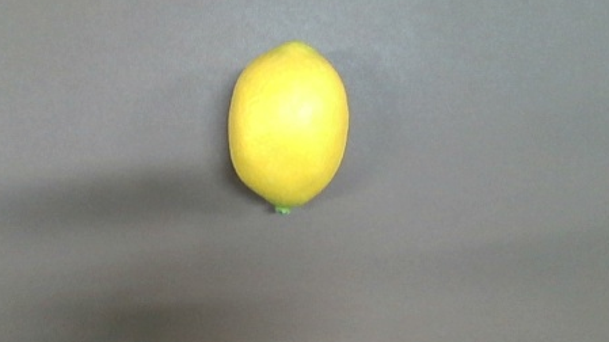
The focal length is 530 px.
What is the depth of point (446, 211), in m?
0.327
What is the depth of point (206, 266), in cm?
33.2
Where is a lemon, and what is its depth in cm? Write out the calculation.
Pixel: (289, 105)
Edge pixels: (238, 174), (338, 74)
Size in pixels = sqrt((338 - 238)^2 + (174 - 74)^2) = 141 px
Actual size ≈ 7.1 cm
Depth = focal length * actual size / size in pixels = 530 * 7.1 / 141 = 26.7 cm
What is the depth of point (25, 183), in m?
0.321
